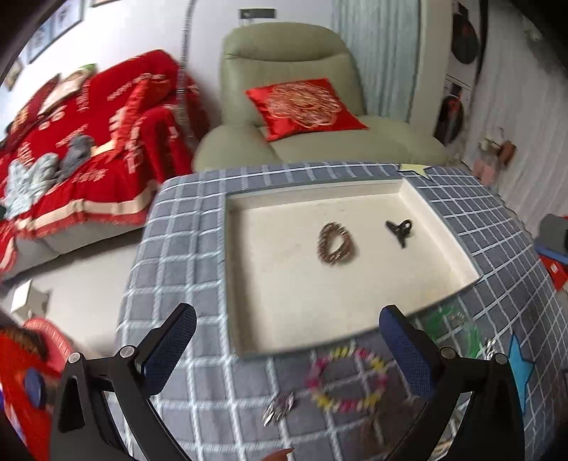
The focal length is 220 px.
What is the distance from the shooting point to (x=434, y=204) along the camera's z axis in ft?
1.082

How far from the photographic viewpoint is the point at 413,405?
0.135 m

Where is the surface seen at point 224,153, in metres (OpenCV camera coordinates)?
(-0.179, -0.258, 0.575)

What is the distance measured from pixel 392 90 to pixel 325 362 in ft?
4.141

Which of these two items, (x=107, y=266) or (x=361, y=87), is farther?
(x=361, y=87)

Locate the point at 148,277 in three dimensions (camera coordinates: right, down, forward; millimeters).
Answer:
(-168, 42, 227)

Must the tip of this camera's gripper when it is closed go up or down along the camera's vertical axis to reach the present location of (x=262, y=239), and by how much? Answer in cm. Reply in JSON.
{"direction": "up", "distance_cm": 3.9}

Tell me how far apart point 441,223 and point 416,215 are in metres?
0.053

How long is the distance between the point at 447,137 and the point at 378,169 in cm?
140.1

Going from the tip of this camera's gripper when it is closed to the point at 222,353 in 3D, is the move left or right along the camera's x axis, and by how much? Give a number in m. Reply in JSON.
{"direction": "left", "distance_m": 0.059}

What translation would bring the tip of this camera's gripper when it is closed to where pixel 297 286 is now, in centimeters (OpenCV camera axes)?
(1.1, 1.1, 9.4)

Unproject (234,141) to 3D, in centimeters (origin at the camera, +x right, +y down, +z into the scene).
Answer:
(-16.3, -31.7, 62.3)

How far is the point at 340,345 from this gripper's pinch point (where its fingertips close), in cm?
9.3

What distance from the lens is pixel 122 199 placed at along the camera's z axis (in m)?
0.680

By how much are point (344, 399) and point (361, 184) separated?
0.285 meters

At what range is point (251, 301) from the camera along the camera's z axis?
0.698ft

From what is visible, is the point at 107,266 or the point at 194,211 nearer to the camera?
the point at 194,211

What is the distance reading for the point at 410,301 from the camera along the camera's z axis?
0.207 metres

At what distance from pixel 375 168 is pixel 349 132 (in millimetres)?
433

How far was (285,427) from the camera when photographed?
134 mm

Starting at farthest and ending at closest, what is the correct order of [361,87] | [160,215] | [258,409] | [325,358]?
[361,87] → [160,215] → [325,358] → [258,409]

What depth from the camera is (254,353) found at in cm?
15.1

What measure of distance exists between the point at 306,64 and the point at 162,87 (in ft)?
2.403

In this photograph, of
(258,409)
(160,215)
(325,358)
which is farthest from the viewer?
(160,215)

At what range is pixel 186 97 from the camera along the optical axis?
902 mm

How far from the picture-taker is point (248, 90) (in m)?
0.837

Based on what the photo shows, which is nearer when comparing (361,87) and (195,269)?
(195,269)
